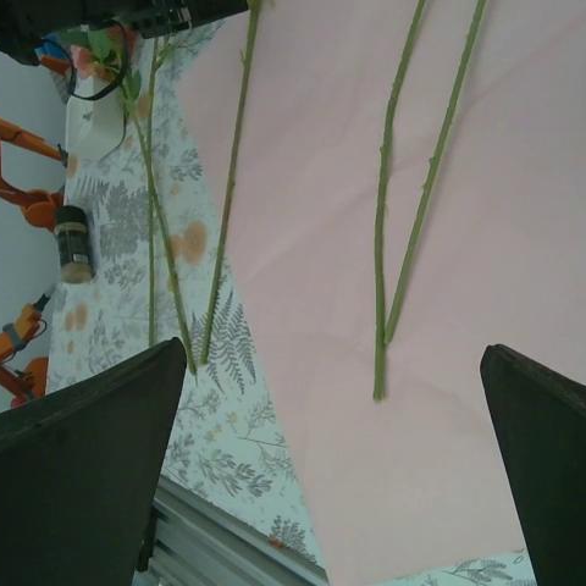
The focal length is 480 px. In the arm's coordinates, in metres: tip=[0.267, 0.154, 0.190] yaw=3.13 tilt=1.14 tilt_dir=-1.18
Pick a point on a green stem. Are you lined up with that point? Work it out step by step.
Green stem: pixel (401, 292)
Going straight down, the gripper lands at: (528, 352)
Offset right in the image: about -0.086 m
Offset up in the image: about 0.042 m
Image right, in the arm's axes = (cos(yaw), sin(yaw)) = (cos(3.13), sin(3.13)) = (-1.000, 0.012)
Image up, in the arm's axes = (-sin(yaw), cos(yaw)) = (-0.012, -1.000)
Move = offset right * image right + offset up * image up = -0.086 * (-1.000, 0.012) + 0.042 * (-0.012, -1.000) = (0.085, -0.043) m
New position = tip + move = (0.267, 0.154) + (0.085, -0.043) = (0.352, 0.111) m
Length of the move = sqrt(0.085^2 + (-0.043)^2) = 0.095 m
Lined up (within 0.02 m)? 0.095 >= 0.02, so no
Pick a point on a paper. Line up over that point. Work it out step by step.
Paper: pixel (571, 249)
Going straight down, the gripper lands at: (528, 352)
Offset right in the image: about 0.027 m
Offset up in the image: about 0.058 m
Image right, in the arm's axes = (cos(yaw), sin(yaw)) = (cos(3.13), sin(3.13)) = (-1.000, 0.012)
Image up, in the arm's axes = (-sin(yaw), cos(yaw)) = (-0.012, -1.000)
Move = offset right * image right + offset up * image up = 0.027 * (-1.000, 0.012) + 0.058 * (-0.012, -1.000) = (-0.028, -0.058) m
New position = tip + move = (0.267, 0.154) + (-0.028, -0.058) = (0.239, 0.096) m
Length of the move = sqrt((-0.028)^2 + (-0.058)^2) = 0.064 m
Lined up to begin with (within 0.02 m)? 0.064 >= 0.02, so no
